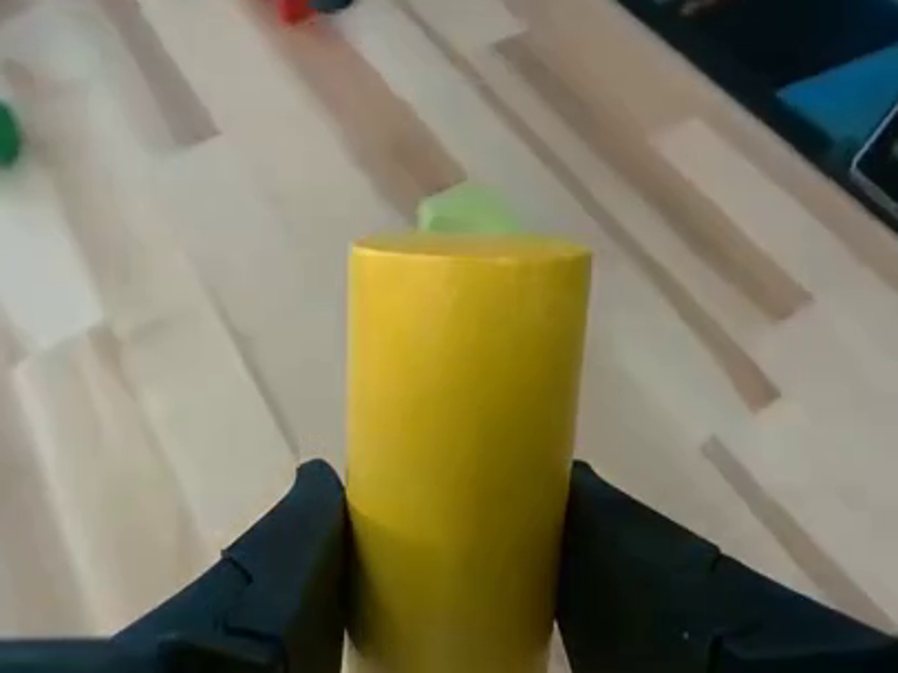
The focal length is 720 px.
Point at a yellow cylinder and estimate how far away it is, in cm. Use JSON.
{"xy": [466, 301], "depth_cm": 7.8}
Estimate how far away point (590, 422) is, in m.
0.274
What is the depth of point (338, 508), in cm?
8.9
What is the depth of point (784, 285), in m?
0.300
